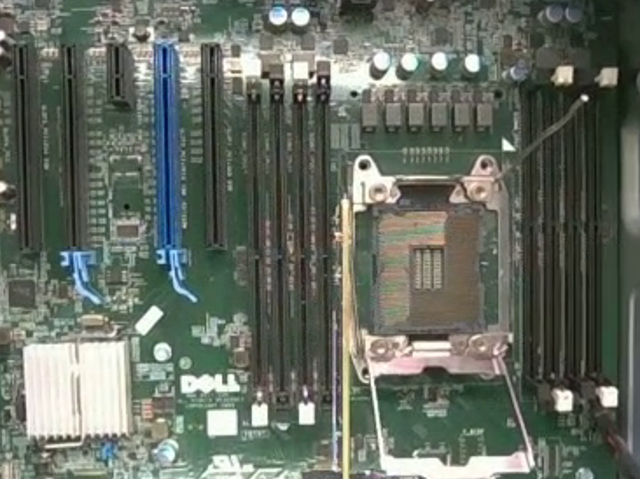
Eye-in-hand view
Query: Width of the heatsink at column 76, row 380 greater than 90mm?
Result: Nope
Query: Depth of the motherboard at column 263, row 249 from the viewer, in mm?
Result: 309mm
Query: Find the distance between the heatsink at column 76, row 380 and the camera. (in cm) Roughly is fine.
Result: 30cm
